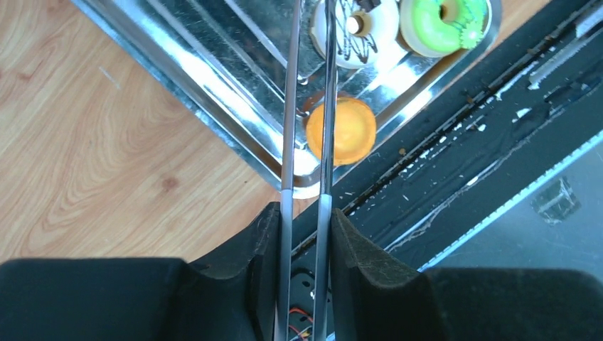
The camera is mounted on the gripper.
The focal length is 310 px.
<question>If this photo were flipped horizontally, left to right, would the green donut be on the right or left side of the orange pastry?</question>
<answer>left</answer>
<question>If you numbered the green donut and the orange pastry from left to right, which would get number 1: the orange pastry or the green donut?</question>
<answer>the orange pastry</answer>
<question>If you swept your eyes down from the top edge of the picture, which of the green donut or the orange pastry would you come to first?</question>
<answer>the green donut</answer>
